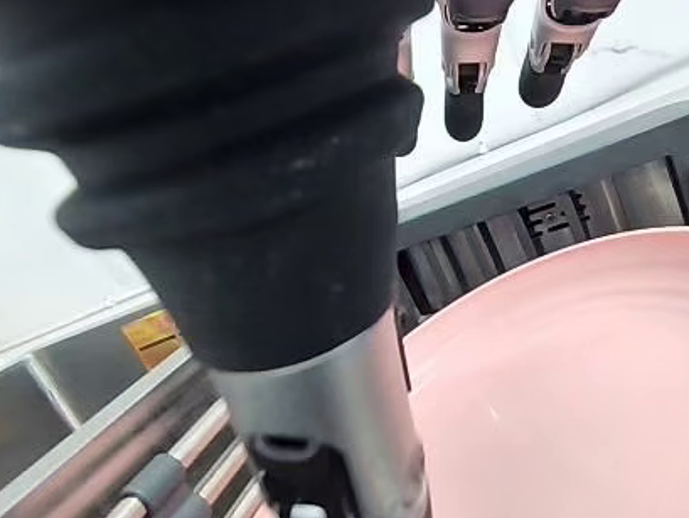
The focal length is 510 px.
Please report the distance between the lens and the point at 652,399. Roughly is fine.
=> about 0.16 metres
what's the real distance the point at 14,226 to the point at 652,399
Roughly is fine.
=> about 0.69 metres
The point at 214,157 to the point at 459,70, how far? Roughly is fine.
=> about 0.15 metres
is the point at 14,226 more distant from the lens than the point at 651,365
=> yes
